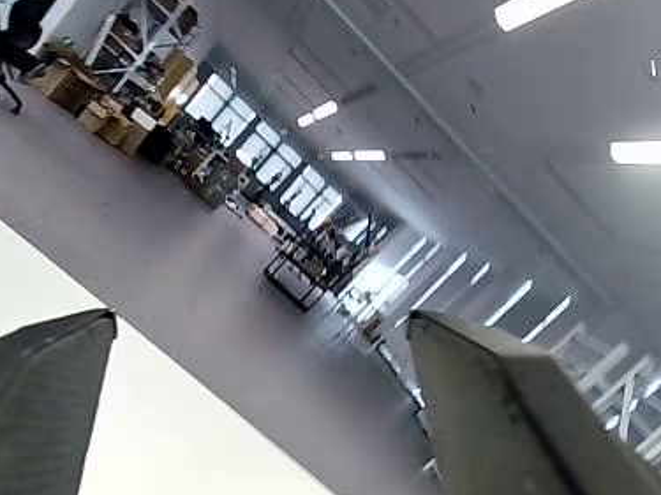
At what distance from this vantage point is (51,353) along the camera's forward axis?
0.233 ft

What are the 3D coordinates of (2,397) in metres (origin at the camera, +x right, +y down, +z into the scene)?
(-0.039, 0.018, 0.059)

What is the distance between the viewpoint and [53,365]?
7.1 centimetres

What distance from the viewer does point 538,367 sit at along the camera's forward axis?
0.238ft

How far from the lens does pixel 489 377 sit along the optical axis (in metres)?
0.072

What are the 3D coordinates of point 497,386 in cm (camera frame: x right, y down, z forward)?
(2.1, 1.8, 7.1)

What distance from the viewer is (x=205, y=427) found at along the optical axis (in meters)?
0.409

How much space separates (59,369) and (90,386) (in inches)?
0.55

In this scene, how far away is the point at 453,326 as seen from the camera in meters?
0.086

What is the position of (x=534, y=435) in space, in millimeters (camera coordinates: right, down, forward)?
(24, 22, 65)

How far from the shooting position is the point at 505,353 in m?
0.074

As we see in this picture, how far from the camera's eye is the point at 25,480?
6.3cm

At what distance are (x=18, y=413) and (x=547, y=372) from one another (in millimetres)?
68

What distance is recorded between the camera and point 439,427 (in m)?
0.088
